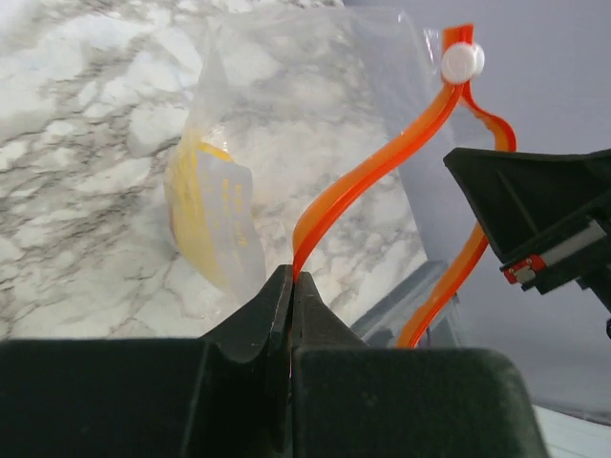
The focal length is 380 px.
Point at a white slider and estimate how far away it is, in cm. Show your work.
Location: (462, 62)
Opposite edges: (441, 63), (483, 63)
Span in pixels = 483 - 441 = 42 px
Actual span ≈ 1.6 cm
Depth = focal length * actual span / span in pixels = 380 * 1.6 / 42 = 14.5 cm
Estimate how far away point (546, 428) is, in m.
0.374
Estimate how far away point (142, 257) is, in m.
0.368
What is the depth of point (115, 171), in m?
0.360
